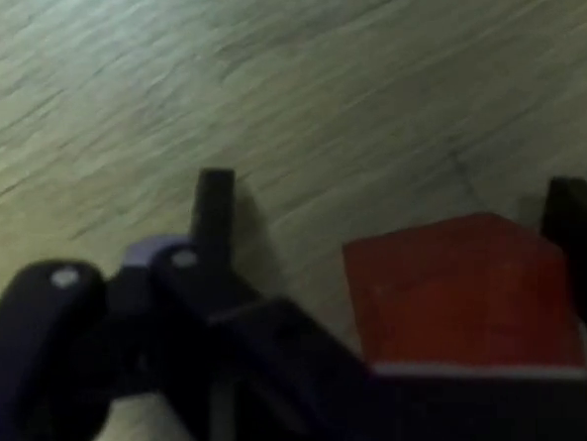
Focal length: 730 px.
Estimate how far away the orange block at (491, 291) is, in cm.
14.7
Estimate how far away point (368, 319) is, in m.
0.154
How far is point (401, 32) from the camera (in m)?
0.177
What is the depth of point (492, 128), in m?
0.179
